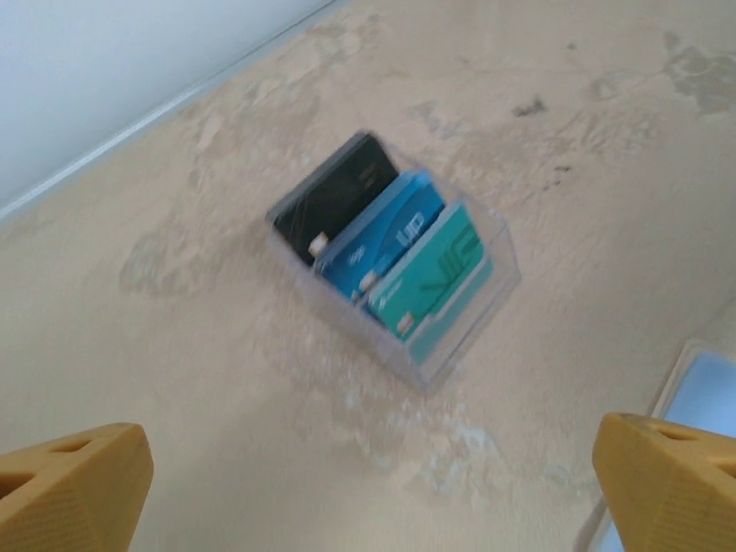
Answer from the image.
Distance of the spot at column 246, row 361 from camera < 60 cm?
yep
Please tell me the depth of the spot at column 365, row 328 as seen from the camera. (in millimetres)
291 mm
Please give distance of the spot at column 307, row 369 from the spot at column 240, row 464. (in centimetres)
6.5 cm
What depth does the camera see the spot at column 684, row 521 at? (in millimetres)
68 mm
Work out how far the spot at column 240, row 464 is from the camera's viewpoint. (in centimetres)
25.4 cm
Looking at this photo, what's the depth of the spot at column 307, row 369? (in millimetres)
280 mm
